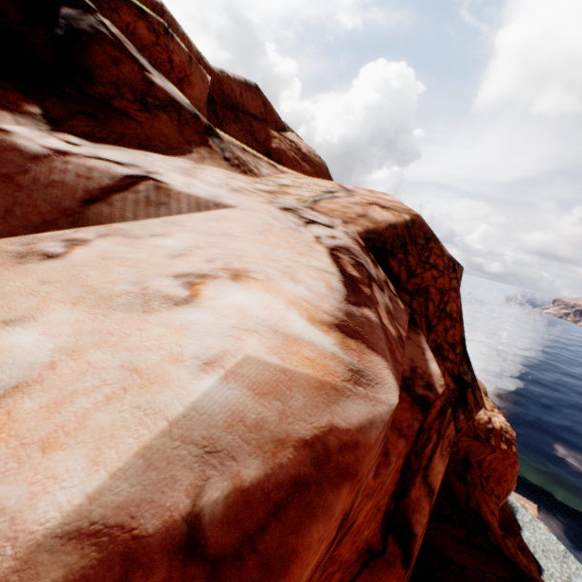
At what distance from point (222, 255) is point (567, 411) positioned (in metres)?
77.8

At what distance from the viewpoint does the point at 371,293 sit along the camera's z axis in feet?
13.5

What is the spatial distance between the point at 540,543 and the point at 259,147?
38.9 metres

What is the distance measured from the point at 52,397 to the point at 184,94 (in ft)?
47.4

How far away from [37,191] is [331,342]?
4.77 meters

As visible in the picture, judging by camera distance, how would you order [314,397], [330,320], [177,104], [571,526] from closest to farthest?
[314,397]
[330,320]
[177,104]
[571,526]

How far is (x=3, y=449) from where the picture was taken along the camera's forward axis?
1617mm

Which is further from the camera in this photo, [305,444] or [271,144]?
[271,144]

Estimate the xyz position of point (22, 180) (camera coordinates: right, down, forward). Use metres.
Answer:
(-3.89, -1.60, 4.37)

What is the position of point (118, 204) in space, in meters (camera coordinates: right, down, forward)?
(-2.75, -1.38, 4.83)

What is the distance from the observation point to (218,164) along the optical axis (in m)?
8.22

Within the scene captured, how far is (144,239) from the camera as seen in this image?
4.25m

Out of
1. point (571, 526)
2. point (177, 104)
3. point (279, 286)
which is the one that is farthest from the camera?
point (571, 526)

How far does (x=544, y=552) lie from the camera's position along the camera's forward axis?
82.3ft

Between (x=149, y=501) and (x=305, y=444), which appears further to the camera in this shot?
(x=305, y=444)

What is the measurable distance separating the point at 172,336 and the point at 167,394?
1.85 ft

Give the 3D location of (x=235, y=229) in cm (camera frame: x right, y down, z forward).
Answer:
(-86, -95, 466)

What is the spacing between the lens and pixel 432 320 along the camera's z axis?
7104 millimetres

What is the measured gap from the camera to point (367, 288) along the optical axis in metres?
4.21

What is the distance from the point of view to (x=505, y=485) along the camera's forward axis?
42.6ft

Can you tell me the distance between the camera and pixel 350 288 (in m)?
3.97

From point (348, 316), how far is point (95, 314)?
2.43 metres

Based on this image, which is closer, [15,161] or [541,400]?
[15,161]
